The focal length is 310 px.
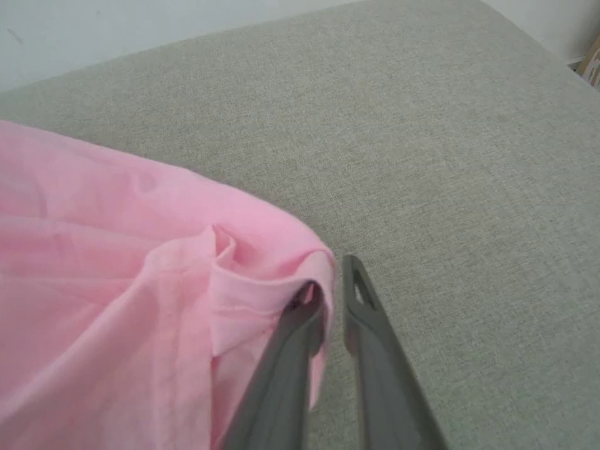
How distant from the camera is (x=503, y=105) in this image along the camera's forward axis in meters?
0.227

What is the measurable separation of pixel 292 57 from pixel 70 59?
342mm

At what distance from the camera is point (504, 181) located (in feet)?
0.634

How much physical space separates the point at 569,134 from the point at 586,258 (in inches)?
3.98

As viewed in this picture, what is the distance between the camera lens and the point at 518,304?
0.502 ft

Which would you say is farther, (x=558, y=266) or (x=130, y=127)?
(x=130, y=127)

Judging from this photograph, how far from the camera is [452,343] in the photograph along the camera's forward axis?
0.150 metres

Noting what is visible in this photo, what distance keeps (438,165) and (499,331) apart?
11.3 centimetres

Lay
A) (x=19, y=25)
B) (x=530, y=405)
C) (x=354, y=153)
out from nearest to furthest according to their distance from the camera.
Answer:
(x=530, y=405) → (x=354, y=153) → (x=19, y=25)

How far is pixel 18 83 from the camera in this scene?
448 millimetres

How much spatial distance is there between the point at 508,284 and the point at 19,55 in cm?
60.7

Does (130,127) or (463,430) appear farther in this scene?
(130,127)

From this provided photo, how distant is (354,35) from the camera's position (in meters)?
0.307

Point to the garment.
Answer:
[92, 280]

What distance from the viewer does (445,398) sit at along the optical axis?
0.140m

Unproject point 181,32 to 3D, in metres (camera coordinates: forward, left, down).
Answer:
(0.447, 0.167, -0.272)

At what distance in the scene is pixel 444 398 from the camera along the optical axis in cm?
14.0

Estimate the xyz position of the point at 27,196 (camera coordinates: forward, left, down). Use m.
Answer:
(0.194, 0.161, -0.017)
